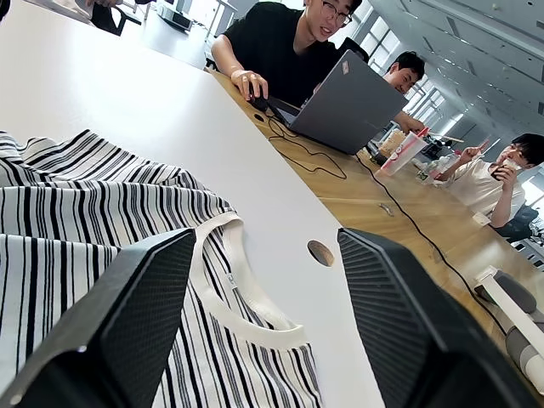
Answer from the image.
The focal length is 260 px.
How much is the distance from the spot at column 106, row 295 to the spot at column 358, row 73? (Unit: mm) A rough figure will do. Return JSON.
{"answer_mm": 757}

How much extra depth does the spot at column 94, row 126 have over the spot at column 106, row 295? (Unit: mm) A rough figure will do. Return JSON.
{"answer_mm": 250}

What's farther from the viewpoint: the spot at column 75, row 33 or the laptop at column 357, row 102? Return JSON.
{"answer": "laptop at column 357, row 102"}

